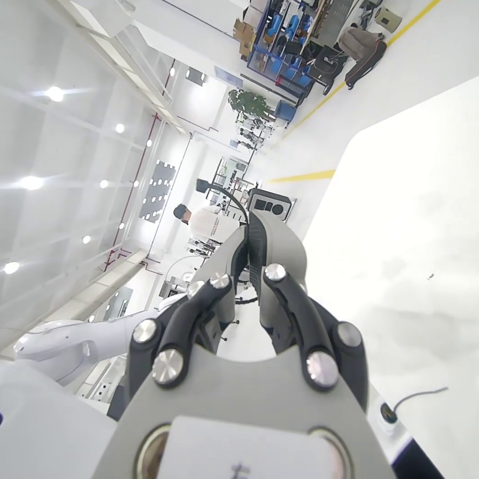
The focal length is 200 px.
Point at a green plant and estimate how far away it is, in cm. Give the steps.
Location: (246, 102)
Endpoints: (228, 97), (268, 107)
Size in pixels = √((268 − 228)² + (107 − 97)²) = 41 px
True size ≈ 110.4 cm
Depth = focal length × true size ÷ size in pixels = 200 × 110.4 ÷ 41 = 538.5 cm
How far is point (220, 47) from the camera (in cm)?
423.3
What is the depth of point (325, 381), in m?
0.05
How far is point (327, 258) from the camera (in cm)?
59.5
